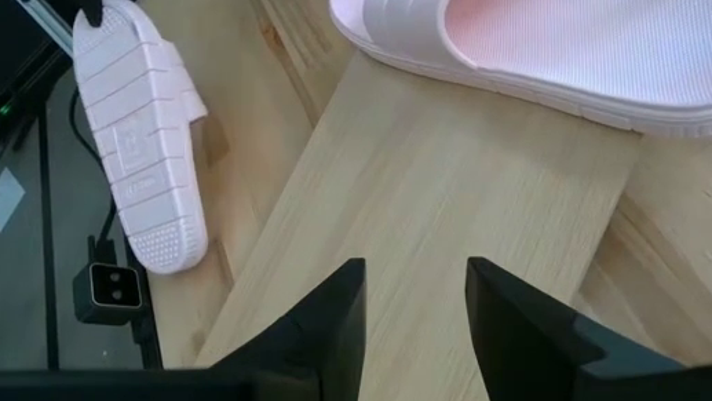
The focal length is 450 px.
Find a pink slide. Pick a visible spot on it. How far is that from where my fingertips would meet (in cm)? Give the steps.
Where the fingertips would meet: at (421, 276), depth ≈ 10.9 cm
Pink slide: at (142, 102), depth ≈ 37.1 cm
Ahead = object depth − fingertip depth = 37.1 − 10.9 = 26.2 cm
Right of the fingertips ≈ -20.7 cm
Down from the fingertips ≈ -10.0 cm
Distance = √(ahead² + right² + down²) = √(26.2² + (-20.7)² + (-10.0)²) = 34.9 cm
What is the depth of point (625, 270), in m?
0.243
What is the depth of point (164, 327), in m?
0.395
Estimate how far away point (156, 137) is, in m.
0.371
